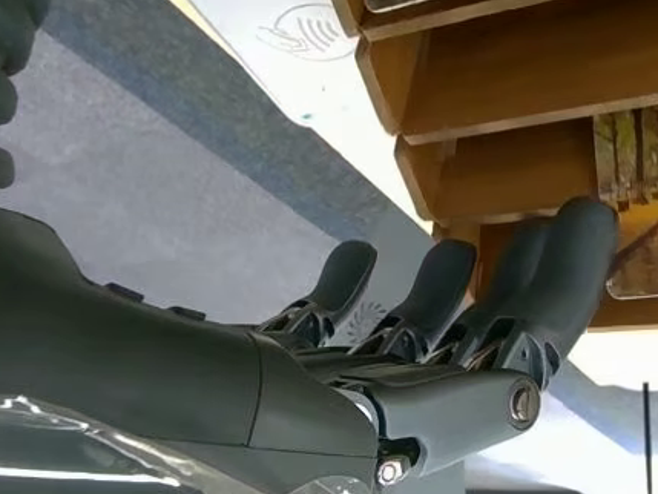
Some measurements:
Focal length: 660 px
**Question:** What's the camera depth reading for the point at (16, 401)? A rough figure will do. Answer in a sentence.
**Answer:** Its depth is about 8 cm.

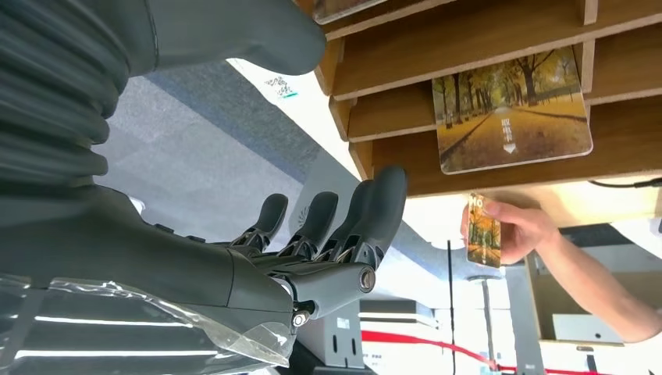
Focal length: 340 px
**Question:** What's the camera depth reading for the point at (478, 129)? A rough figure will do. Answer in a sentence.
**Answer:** Its depth is about 14 cm.

